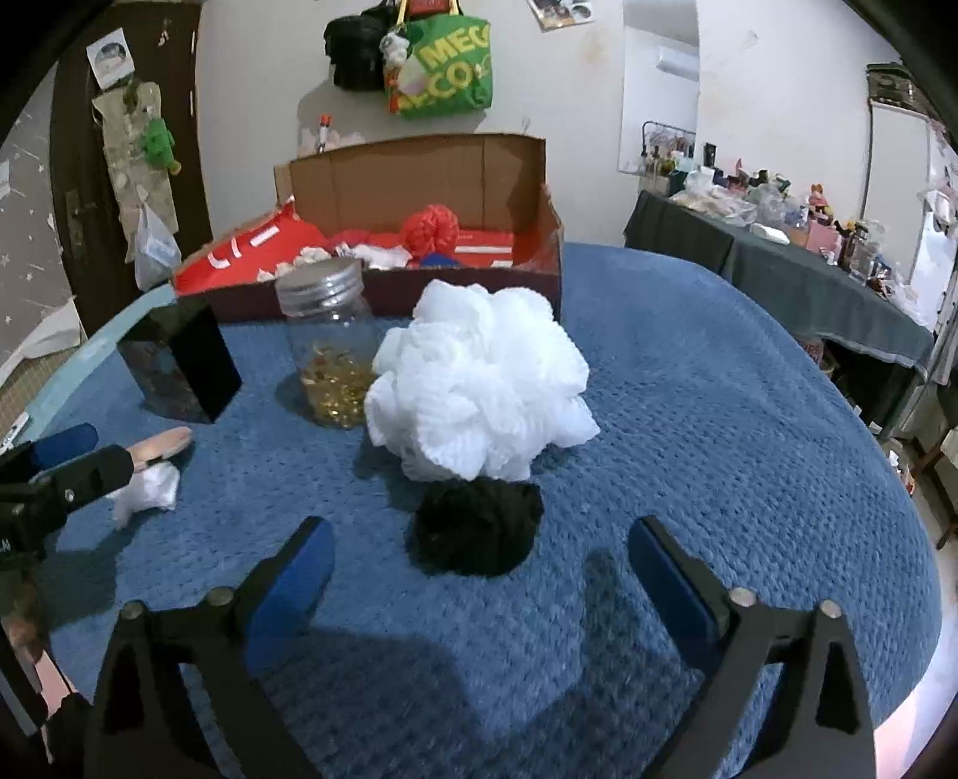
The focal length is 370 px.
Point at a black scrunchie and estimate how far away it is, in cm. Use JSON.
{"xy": [475, 527], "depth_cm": 10.9}
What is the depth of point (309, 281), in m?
0.134
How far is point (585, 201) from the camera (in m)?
1.111
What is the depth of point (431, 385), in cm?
12.0
